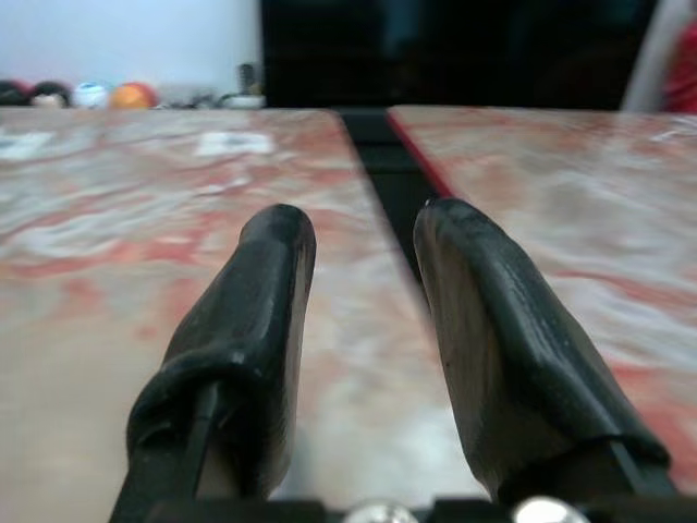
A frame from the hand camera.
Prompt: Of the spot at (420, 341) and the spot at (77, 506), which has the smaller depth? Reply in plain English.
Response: I'd say the spot at (77, 506).

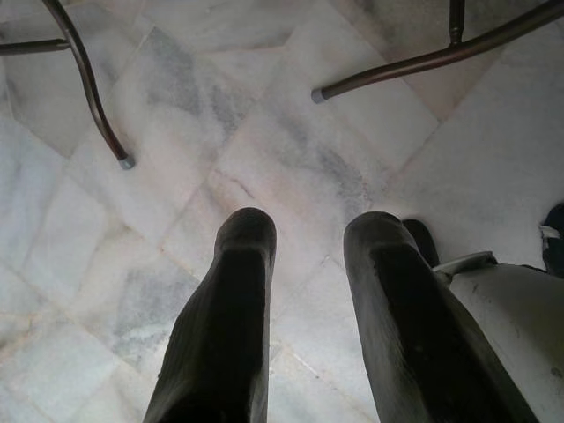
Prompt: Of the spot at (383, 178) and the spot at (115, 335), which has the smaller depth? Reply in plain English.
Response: I'd say the spot at (383, 178).

